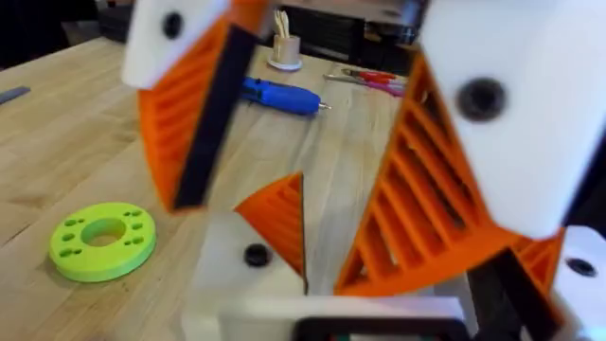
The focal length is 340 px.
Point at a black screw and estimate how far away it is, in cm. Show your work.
Location: (258, 254)
Edge pixels: (244, 255), (270, 255)
Size in the image = 270 - 244 = 26 px
True size ~ 1.1 cm
Depth = focal length * true size / size in the image = 340 * 1.1 / 26 = 14.4 cm
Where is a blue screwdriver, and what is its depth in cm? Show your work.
Location: (289, 98)
Edge pixels: (282, 110), (290, 85)
Size in the image = sqrt((290 - 282)**2 + (110 - 85)**2) = 26 px
True size ~ 4.5 cm
Depth = focal length * true size / size in the image = 340 * 4.5 / 26 = 58.8 cm
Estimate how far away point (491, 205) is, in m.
0.09
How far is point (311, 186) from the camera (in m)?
0.46
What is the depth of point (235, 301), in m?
0.11
